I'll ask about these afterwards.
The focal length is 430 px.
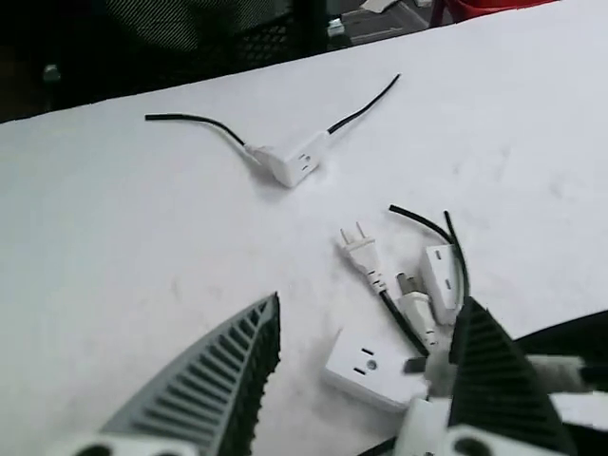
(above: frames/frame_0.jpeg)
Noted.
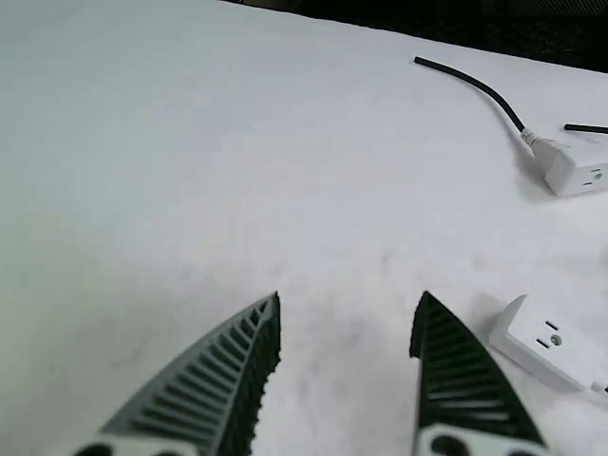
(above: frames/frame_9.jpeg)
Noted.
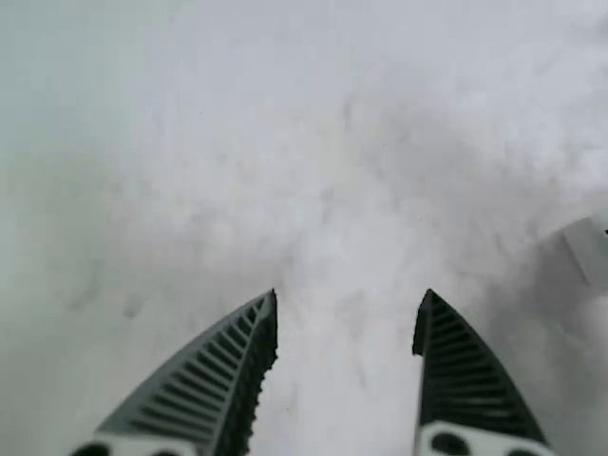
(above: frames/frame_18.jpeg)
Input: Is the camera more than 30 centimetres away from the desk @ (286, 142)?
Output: No.
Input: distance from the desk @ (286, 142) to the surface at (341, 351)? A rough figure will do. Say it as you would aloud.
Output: Nine centimetres.
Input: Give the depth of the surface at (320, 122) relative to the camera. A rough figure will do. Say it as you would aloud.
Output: Nineteen centimetres.
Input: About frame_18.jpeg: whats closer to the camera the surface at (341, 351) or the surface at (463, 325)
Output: The surface at (463, 325).
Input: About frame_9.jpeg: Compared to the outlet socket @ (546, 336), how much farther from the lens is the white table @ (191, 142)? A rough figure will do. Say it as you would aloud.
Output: Eight centimetres.
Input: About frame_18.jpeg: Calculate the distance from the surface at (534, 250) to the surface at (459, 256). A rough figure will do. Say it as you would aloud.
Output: Three centimetres.
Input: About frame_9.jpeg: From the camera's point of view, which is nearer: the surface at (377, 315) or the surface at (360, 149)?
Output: The surface at (377, 315).
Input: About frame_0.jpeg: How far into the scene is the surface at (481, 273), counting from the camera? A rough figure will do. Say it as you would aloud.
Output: Twenty-six centimetres.
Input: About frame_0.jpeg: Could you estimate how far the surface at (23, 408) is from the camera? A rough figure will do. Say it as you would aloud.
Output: Twenty-three centimetres.
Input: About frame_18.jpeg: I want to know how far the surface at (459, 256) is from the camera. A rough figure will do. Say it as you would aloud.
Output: Eighteen centimetres.
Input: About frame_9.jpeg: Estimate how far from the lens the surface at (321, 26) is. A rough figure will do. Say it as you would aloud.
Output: Thirty-five centimetres.
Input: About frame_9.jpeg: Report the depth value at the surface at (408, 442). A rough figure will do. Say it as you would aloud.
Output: Nineteen centimetres.
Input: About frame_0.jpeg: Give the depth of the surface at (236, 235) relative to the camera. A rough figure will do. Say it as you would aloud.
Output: Twenty-nine centimetres.
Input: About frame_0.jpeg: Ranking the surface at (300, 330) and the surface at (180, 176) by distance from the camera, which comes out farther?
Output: The surface at (180, 176).
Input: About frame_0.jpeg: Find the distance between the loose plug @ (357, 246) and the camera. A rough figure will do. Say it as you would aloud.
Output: Twenty-seven centimetres.
